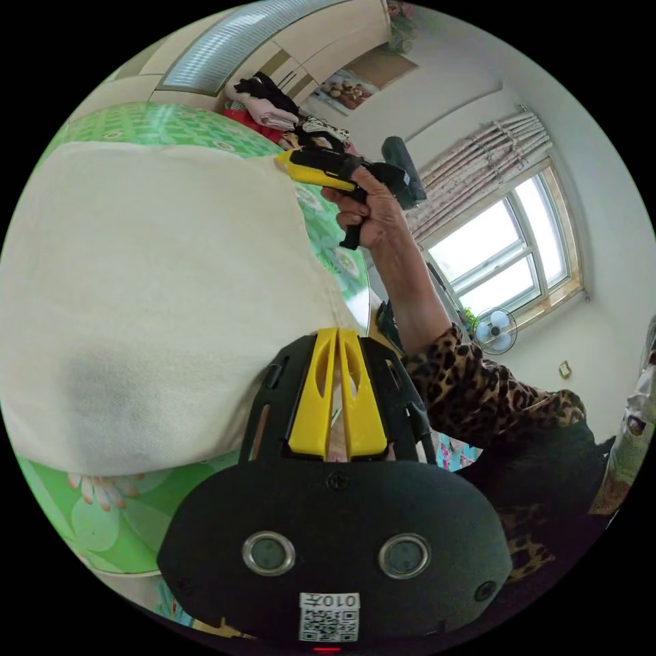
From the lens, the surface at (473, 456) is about 1.54 m away.
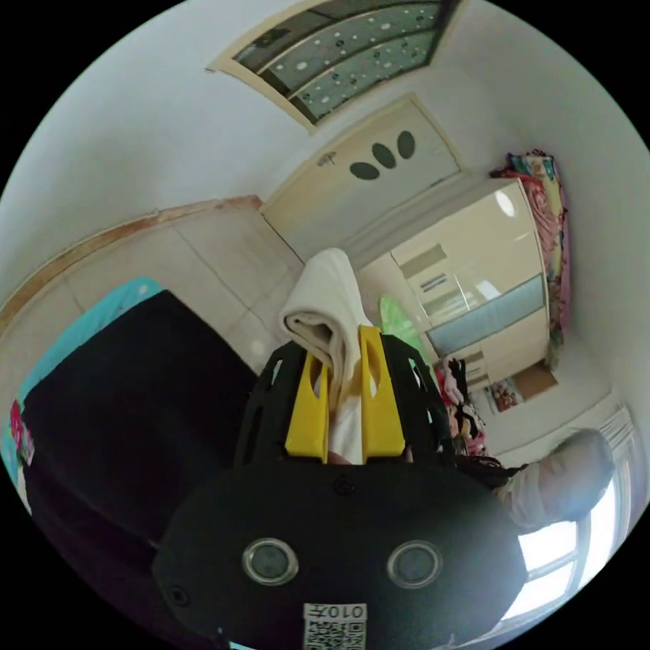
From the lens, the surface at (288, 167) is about 1.87 m away.
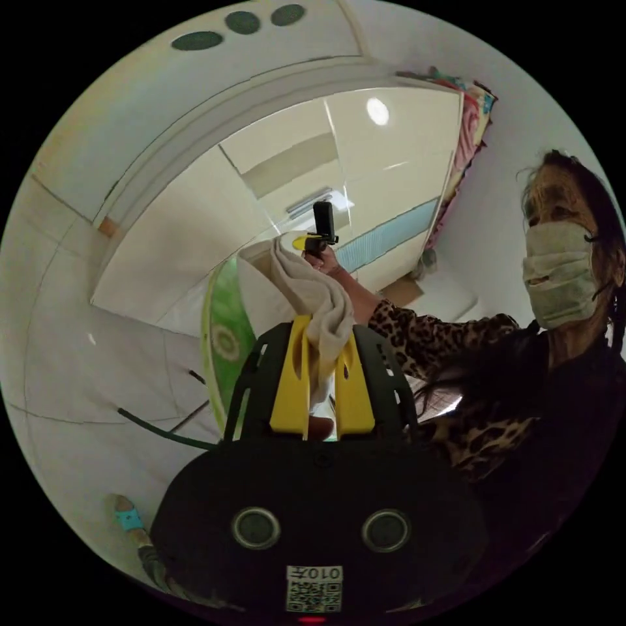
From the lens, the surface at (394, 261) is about 2.07 m away.
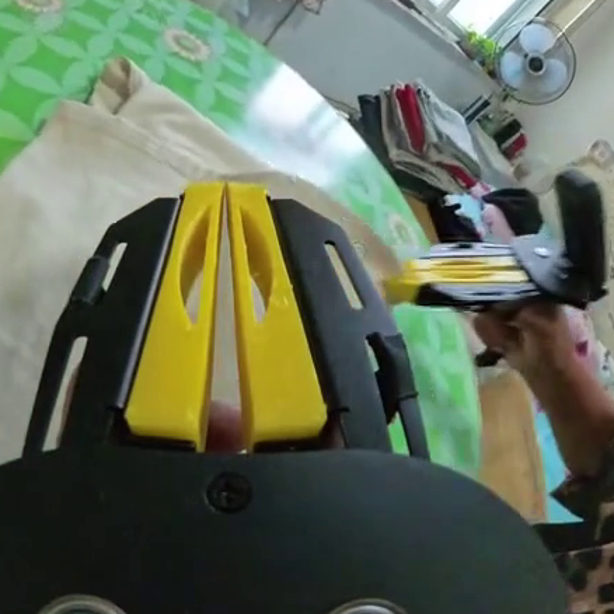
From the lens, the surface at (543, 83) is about 2.16 m away.
